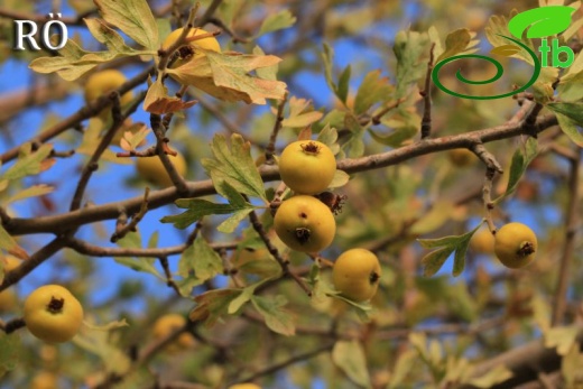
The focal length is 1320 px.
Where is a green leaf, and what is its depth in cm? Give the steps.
Pixel: (230, 76)
Edge pixels: (167, 68), (286, 85)
Size in pixels = √((286 - 167)² + (85 - 68)²) = 120 px
Actual size ≈ 3.8 cm
Depth = focal length · actual size / size in pixels = 1320 · 3.8 / 120 = 41.8 cm
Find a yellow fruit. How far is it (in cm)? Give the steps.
Pixel: (305, 223)
Edge pixels: (277, 210), (333, 238)
Size in pixels = √((333 - 277)² + (238 - 210)²) = 63 px
Actual size ≈ 2.0 cm
Depth = focal length · actual size / size in pixels = 1320 · 2.0 / 63 = 41.9 cm
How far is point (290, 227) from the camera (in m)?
0.416
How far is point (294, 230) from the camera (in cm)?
41.6
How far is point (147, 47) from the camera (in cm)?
42.2
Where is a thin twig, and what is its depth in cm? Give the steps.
Pixel: (274, 176)
Edge pixels: (9, 230), (556, 122)
Size in pixels = √((556 - 9)² + (230 - 122)²) = 558 px
Actual size ≈ 19.4 cm
Depth = focal length · actual size / size in pixels = 1320 · 19.4 / 558 = 45.9 cm
